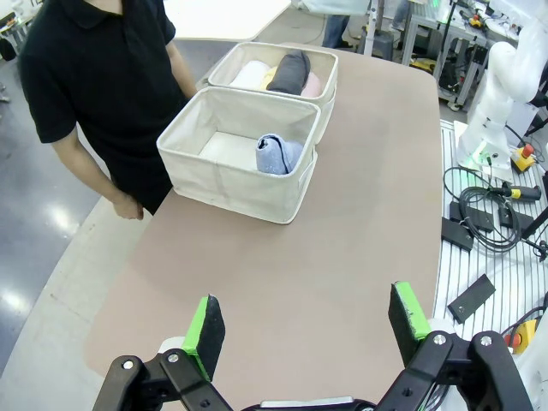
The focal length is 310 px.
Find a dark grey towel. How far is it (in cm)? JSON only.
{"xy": [289, 79], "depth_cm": 68.3}
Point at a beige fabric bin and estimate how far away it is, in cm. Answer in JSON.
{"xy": [206, 147], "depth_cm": 73.7}
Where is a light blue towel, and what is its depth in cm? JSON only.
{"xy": [276, 154], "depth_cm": 56.3}
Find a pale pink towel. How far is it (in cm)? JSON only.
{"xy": [312, 87], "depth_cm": 77.2}
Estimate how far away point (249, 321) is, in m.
0.510
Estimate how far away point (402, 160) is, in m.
0.707
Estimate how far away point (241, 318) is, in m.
0.514
